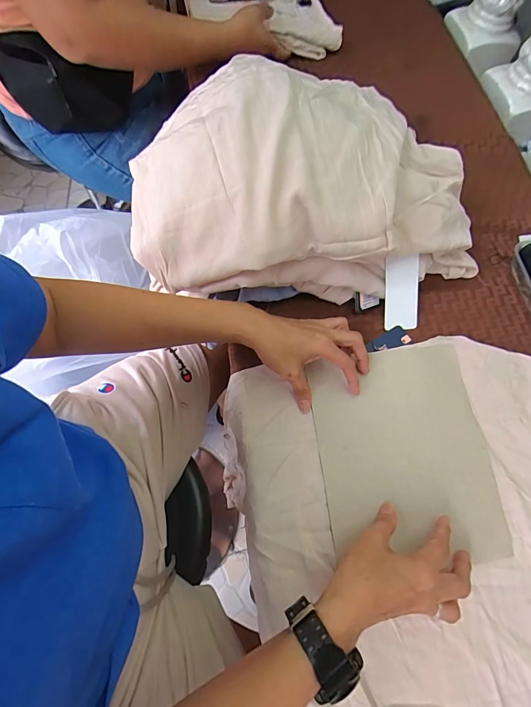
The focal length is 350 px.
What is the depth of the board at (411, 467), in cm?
42.7
